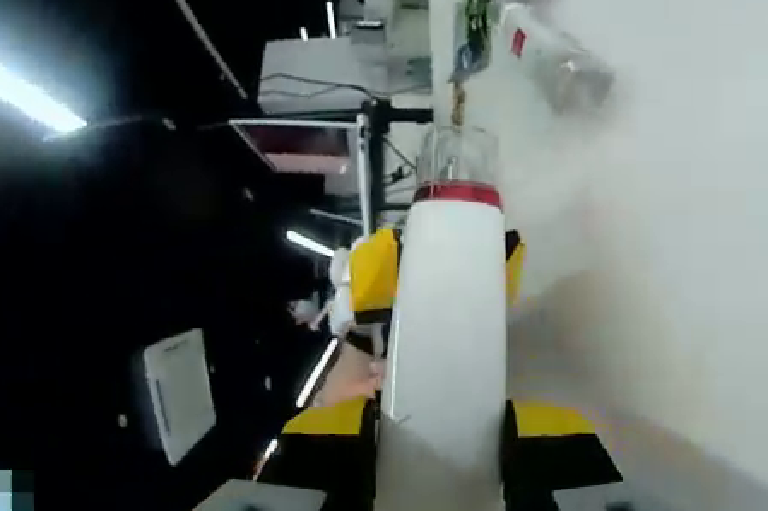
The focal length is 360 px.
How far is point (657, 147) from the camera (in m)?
0.113
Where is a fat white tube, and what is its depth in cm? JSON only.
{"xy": [438, 477], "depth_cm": 8.6}
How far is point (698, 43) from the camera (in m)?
0.082
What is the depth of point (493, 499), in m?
0.085
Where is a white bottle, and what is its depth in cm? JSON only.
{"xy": [565, 70], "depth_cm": 12.9}
